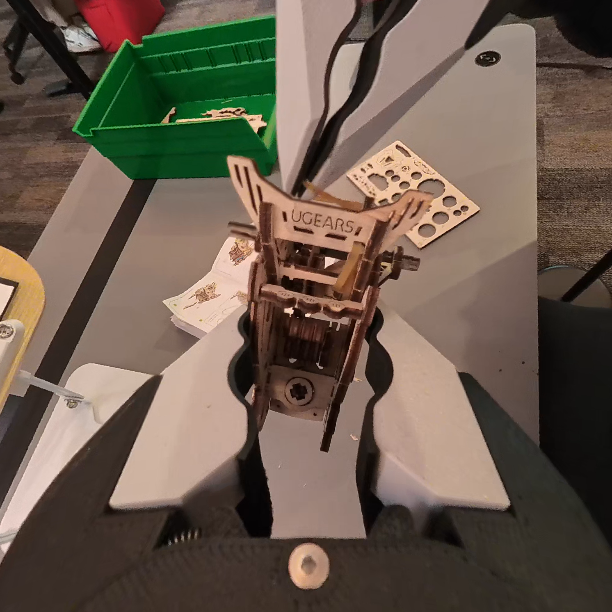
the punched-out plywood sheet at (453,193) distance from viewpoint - 432 mm
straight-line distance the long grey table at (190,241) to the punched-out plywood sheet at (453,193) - 370 mm
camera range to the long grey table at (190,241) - 507 mm
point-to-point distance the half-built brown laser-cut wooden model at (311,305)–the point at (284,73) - 69 mm
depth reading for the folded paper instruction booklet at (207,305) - 420 mm
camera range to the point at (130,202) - 579 mm
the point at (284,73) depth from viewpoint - 105 mm
